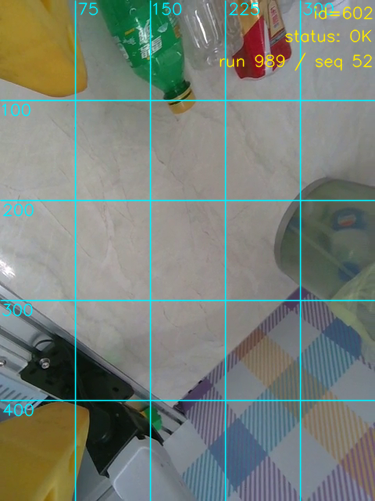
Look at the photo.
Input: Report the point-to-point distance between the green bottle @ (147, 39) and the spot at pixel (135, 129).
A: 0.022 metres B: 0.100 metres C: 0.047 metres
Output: B
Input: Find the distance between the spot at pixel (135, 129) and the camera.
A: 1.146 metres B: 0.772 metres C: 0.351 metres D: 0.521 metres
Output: C
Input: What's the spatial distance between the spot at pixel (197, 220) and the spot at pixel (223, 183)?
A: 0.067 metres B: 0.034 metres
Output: A
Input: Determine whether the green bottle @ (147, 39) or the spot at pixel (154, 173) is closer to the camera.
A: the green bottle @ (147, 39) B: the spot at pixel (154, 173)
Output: A
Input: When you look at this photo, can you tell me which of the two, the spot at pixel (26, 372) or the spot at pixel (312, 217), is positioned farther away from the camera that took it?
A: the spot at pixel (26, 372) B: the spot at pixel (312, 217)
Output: B
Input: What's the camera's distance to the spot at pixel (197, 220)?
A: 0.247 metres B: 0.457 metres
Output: B
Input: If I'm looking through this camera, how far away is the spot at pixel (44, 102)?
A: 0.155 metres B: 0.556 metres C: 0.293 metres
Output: C
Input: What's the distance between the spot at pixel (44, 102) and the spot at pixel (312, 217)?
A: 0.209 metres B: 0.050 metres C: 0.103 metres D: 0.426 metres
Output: D
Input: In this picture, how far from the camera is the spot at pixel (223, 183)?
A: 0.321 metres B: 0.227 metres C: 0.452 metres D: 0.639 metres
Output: C
